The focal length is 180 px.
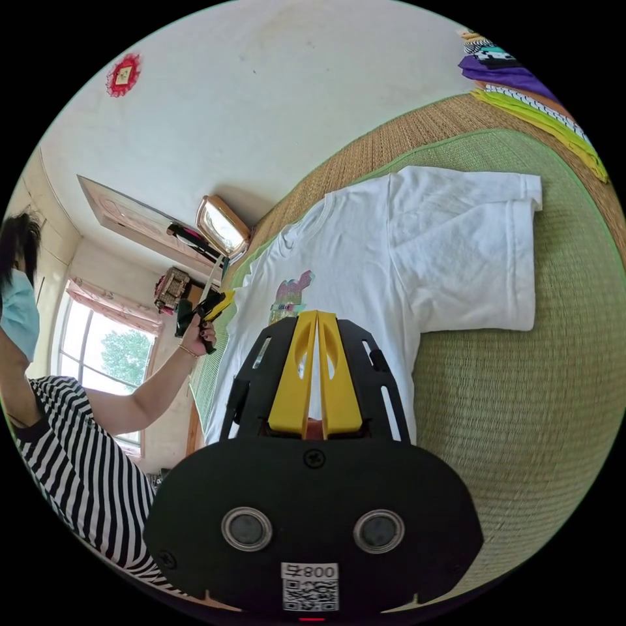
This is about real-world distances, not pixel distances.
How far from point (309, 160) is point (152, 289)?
120.79 inches

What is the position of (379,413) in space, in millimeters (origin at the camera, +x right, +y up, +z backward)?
(26, -36, -61)

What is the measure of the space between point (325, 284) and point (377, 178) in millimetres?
210

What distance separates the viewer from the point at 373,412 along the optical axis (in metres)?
0.062

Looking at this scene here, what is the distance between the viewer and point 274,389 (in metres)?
0.070

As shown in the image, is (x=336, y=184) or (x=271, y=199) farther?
(x=271, y=199)

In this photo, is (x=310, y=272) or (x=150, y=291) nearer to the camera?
(x=310, y=272)

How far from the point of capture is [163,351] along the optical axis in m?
2.346

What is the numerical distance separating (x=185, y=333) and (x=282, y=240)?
13.58 inches

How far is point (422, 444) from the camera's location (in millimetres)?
104

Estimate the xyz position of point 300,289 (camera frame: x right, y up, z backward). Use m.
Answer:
(-0.020, 0.048, -0.316)

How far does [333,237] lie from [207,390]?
64.3 cm

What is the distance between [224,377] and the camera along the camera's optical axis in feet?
1.531

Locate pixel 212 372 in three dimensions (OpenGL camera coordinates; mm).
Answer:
(-365, -203, -594)

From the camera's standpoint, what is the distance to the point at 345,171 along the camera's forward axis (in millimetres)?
360

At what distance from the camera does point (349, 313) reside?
8.35 inches

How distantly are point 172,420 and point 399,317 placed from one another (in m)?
3.610

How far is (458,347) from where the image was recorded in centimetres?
11.2

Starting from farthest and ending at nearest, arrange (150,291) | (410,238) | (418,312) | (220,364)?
(150,291), (220,364), (410,238), (418,312)

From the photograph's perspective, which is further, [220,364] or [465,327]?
[220,364]

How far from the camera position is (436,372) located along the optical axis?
120 millimetres

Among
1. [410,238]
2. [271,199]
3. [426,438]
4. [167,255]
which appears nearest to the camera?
[426,438]

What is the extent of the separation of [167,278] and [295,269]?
2355 millimetres
